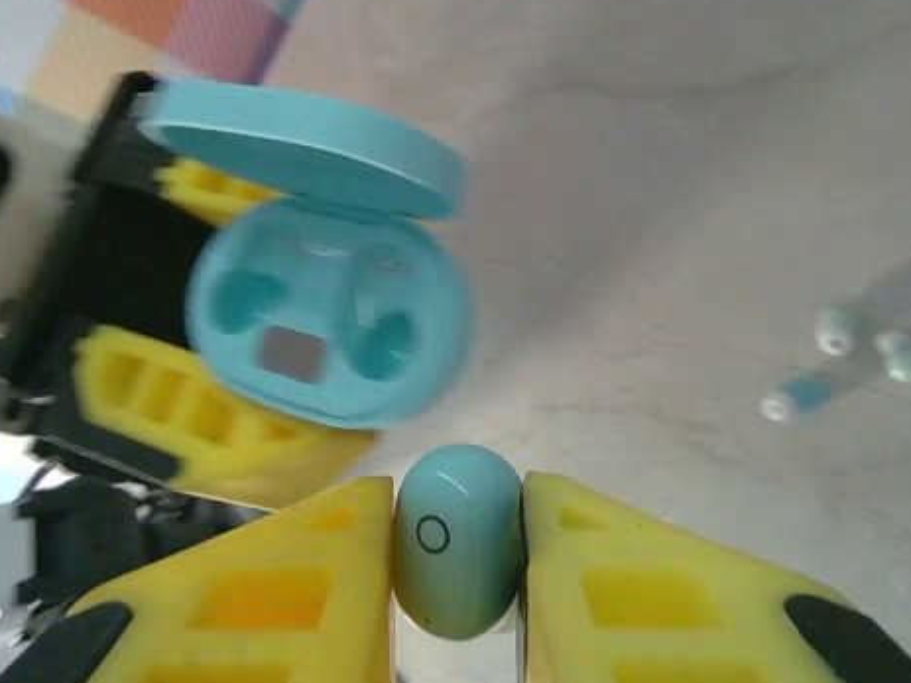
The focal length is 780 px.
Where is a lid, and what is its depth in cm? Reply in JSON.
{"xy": [288, 140], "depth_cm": 11.3}
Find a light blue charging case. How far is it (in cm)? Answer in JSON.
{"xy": [327, 308], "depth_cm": 14.2}
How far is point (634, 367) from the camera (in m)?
0.40
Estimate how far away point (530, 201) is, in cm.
48.0
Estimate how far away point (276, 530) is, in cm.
7.6
